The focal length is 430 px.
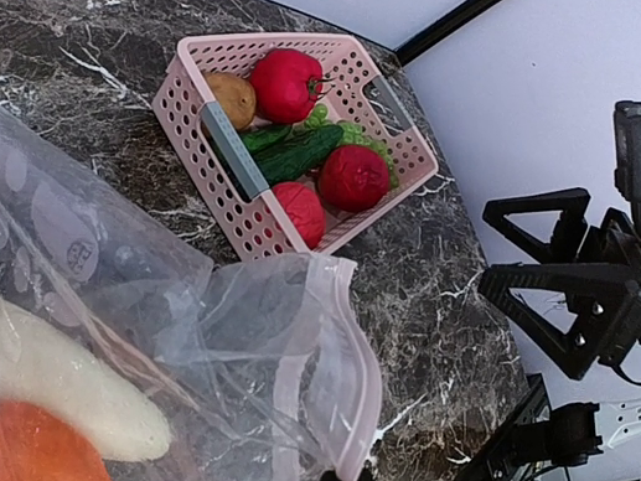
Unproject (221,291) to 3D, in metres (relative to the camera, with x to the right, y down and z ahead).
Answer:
(-0.073, 0.037, 0.307)

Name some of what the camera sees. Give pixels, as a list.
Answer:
- limp dotted clear plastic bag (198, 335)

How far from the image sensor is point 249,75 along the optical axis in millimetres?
436

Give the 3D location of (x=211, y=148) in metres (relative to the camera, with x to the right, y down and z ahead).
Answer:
(-0.087, -0.074, 0.327)

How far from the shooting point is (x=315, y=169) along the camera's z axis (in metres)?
0.451

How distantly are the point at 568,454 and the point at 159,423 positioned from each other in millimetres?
524

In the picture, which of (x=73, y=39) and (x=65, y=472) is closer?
(x=65, y=472)

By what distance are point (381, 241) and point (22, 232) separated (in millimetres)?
394

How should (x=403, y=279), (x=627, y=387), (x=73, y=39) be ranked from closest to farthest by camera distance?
(x=73, y=39) < (x=403, y=279) < (x=627, y=387)

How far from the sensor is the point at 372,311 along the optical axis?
1.508ft

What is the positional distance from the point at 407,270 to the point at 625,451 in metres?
0.595

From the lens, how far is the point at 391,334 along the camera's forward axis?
0.464m

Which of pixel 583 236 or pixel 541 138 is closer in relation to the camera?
pixel 583 236

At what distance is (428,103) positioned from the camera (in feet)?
2.798

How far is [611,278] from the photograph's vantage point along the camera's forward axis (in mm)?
172

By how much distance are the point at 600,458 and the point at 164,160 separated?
2.905ft

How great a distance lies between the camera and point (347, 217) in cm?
46.0

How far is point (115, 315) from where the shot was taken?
0.258m
